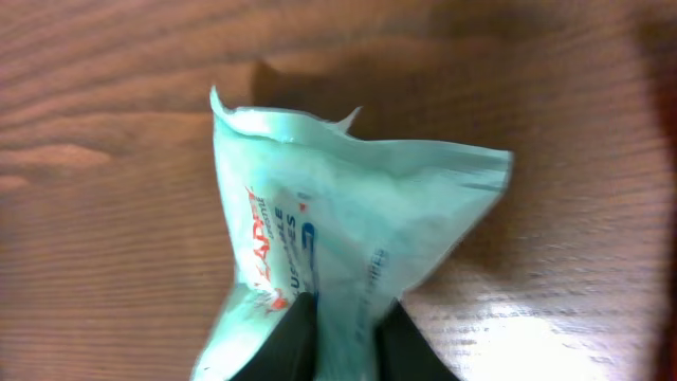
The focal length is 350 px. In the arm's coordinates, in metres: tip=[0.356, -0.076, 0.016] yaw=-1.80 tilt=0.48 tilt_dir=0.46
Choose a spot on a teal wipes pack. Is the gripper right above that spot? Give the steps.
Teal wipes pack: at (351, 210)
Going straight down, the gripper lands at: (361, 281)
Error right in the picture: about -0.001 m
Error up in the picture: about 0.026 m
Picture right, in the arm's axes = (cos(yaw), sin(yaw)) = (cos(-1.80), sin(-1.80)) = (-0.227, -0.974)
Picture up, in the arm's axes = (-sin(yaw), cos(yaw)) = (0.974, -0.227)
Move = error right * picture right + error up * picture up = -0.001 * (-0.227, -0.974) + 0.026 * (0.974, -0.227) = (0.026, -0.005) m
Goal = tip + move = (0.356, -0.076) + (0.026, -0.005) = (0.382, -0.081) m
Length of the move = sqrt(0.026^2 + (-0.005)^2) = 0.026 m
Lined up (within 0.02 m)? 0.026 >= 0.02, so no
